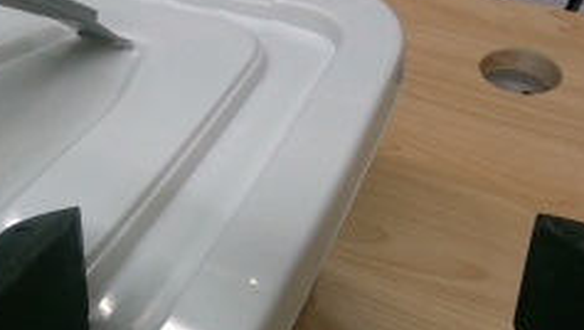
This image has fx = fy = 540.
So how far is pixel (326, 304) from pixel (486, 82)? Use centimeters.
Close to 19.3 cm.
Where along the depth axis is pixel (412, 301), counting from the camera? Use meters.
Approximately 0.245 m.
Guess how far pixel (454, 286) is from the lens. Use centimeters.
Maybe 25.1 cm.
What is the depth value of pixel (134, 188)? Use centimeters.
Its depth is about 10.9 cm.
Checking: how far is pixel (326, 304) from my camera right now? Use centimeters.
Around 24.5 cm.
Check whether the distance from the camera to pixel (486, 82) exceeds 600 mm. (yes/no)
no
